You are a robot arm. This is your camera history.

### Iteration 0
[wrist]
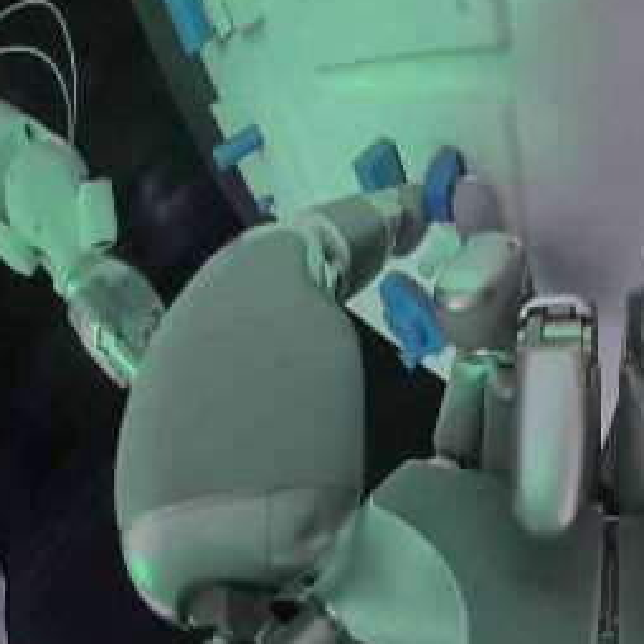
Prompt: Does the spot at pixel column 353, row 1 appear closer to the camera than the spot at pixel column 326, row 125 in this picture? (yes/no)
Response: Yes

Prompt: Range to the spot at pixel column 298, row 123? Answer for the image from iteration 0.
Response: Its depth is about 8.3in.


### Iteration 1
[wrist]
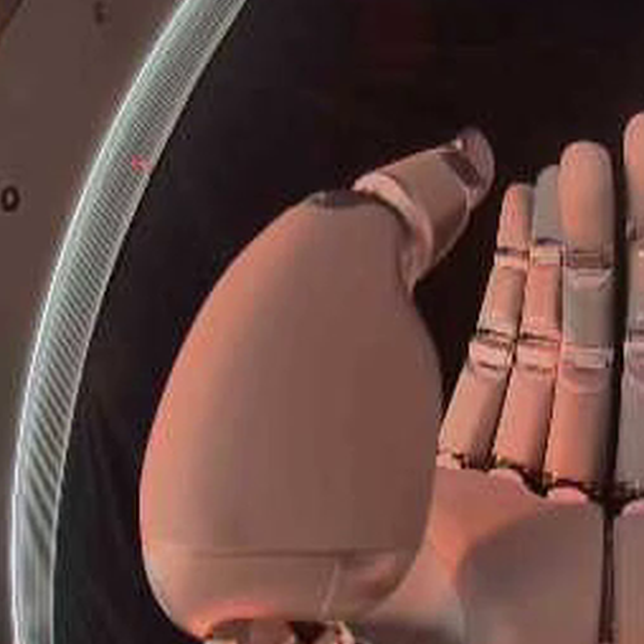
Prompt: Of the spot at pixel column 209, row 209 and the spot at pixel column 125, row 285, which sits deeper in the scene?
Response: The more distant is the spot at pixel column 125, row 285.

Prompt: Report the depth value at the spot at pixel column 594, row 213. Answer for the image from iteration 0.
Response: 3.2in.

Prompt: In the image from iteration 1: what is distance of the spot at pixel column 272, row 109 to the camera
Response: Around 41.6in.

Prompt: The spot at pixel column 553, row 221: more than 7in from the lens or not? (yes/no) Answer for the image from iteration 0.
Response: No

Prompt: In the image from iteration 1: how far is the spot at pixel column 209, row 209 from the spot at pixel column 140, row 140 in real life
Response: 24.1in

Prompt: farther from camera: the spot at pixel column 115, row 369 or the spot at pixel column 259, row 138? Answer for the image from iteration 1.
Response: The spot at pixel column 115, row 369 is the farther one.

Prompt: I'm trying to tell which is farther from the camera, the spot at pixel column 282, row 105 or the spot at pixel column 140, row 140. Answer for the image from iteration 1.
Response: My answer is the spot at pixel column 140, row 140.

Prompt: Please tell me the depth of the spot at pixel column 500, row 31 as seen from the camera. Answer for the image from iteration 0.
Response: The depth is 2.8in.

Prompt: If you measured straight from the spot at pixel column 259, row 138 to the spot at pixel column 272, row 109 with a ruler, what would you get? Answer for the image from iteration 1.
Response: I'd say 3.4in.

